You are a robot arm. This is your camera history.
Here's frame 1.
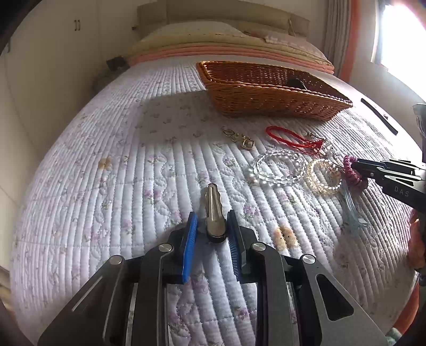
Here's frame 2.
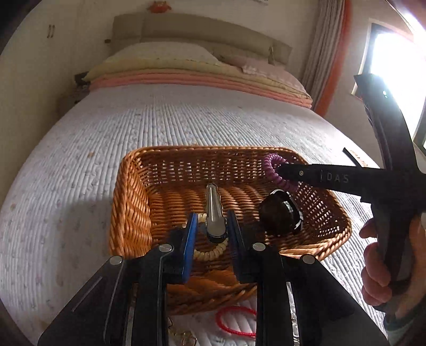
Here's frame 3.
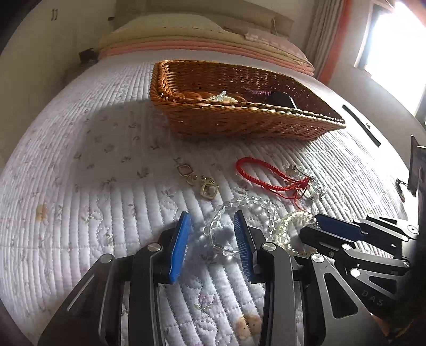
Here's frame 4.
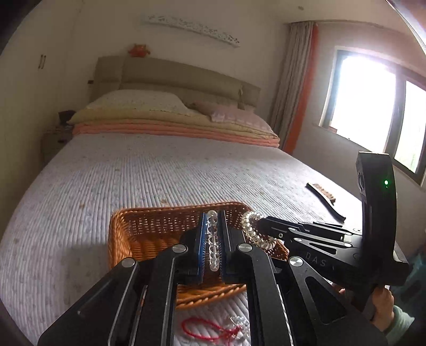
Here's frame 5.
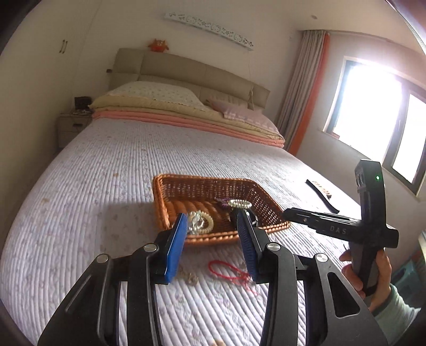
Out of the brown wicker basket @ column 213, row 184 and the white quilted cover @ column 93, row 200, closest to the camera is the white quilted cover.
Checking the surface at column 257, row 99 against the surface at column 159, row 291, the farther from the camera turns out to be the surface at column 257, row 99.
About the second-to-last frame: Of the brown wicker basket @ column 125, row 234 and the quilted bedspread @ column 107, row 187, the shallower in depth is the brown wicker basket.
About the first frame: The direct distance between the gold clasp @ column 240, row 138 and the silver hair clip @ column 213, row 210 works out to 11.2 centimetres.
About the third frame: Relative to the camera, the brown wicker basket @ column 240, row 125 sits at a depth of 16.5 centimetres.
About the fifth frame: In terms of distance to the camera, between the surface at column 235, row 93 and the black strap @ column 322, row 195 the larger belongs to the surface at column 235, row 93.
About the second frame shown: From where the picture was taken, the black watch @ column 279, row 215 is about 17.6 centimetres away.
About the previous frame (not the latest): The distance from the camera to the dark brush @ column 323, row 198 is 65.3 centimetres.
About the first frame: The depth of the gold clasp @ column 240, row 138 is 20.3 centimetres.
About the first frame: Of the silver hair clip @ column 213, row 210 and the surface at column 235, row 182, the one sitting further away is the surface at column 235, row 182.
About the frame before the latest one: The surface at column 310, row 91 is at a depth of 167.8 centimetres.
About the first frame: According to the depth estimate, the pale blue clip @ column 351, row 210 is 13.1 centimetres from the camera.
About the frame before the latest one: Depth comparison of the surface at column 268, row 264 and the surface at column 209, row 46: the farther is the surface at column 209, row 46.
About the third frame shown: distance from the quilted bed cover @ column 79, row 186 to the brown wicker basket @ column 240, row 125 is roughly 17.6 centimetres
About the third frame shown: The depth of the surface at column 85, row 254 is 8.7 centimetres.
